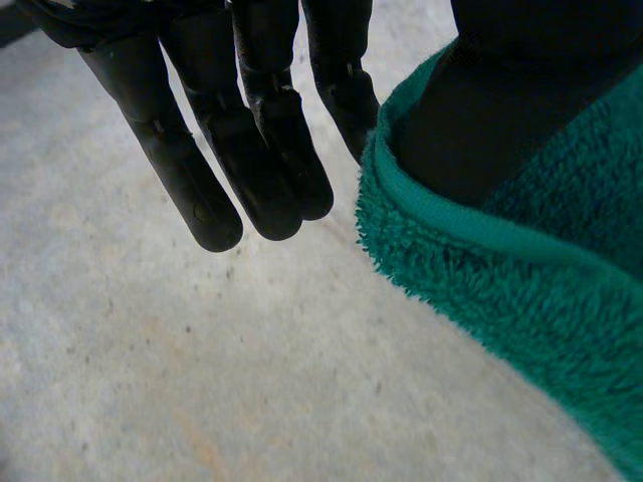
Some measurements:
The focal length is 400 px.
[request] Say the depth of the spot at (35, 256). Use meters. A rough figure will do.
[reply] 0.69 meters.
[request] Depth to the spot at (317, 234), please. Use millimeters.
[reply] 642 millimeters.
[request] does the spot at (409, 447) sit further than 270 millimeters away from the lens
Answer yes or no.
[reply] Yes.
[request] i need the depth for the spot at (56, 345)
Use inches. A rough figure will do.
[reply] 24 inches.
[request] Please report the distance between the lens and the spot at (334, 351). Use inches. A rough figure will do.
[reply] 21 inches.
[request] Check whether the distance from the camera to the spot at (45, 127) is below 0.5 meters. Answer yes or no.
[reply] No.
